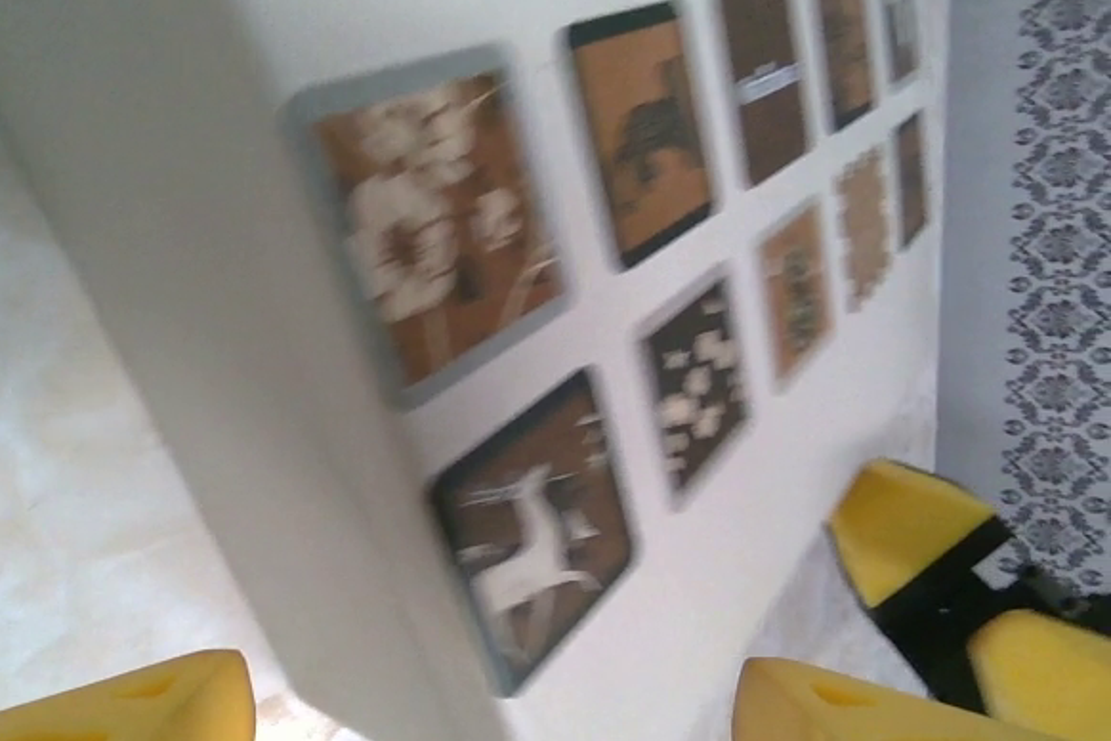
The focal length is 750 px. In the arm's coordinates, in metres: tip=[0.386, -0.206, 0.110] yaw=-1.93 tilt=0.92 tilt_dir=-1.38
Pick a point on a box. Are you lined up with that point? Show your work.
Box: pixel (462, 337)
Where the gripper would land if it went straight down: (156, 573)
Gap right in the picture ≈ 0.002 m
Gap up in the picture ≈ 0.045 m
Picture right, in the arm's axes = (cos(yaw), sin(yaw)) = (cos(-1.93), sin(-1.93)) = (-0.352, -0.936)
Picture up, in the arm's axes = (-sin(yaw), cos(yaw)) = (0.936, -0.352)
Move = gap right · picture right + gap up · picture up = 0.002 · (-0.352, -0.936) + 0.045 · (0.936, -0.352) = (0.041, -0.018) m
New position = tip + move = (0.386, -0.206) + (0.041, -0.018) = (0.427, -0.224) m
Distance to move = √(0.041² + (-0.018)²) = 0.045 m
Lined up (within 0.02 m)? 0.045 ≥ 0.02, so no
